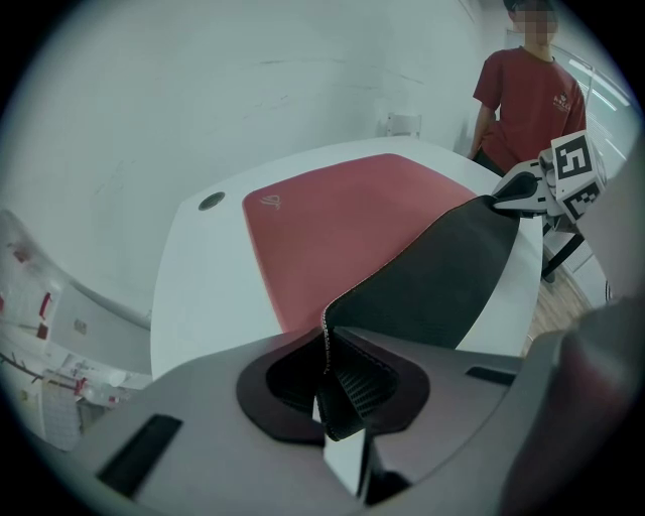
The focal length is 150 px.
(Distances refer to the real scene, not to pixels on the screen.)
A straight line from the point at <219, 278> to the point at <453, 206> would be 13.7 inches long.
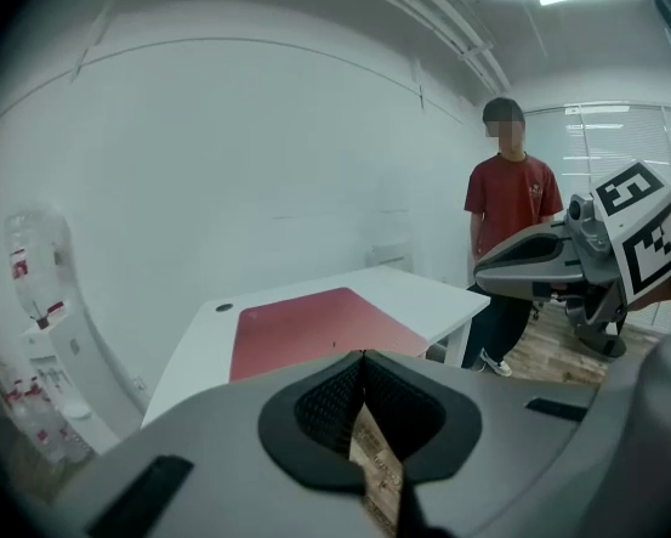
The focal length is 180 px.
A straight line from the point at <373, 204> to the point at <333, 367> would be 45.5 inches long.
